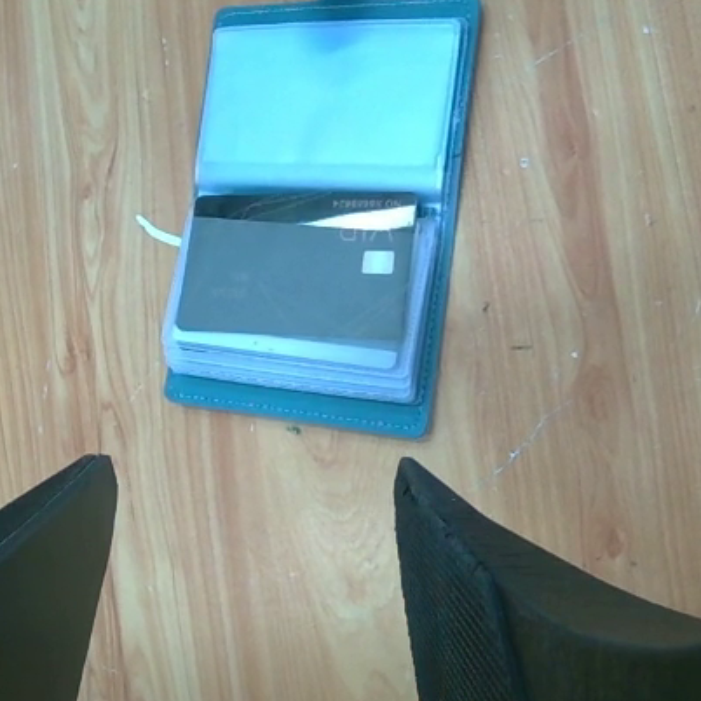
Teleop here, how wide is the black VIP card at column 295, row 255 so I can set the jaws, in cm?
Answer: 5.4
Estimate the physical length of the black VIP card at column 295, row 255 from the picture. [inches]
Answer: 3.3
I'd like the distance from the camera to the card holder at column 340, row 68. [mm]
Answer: 273
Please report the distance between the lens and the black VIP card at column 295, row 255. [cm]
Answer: 27.3
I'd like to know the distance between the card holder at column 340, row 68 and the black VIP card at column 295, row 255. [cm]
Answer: 7.0
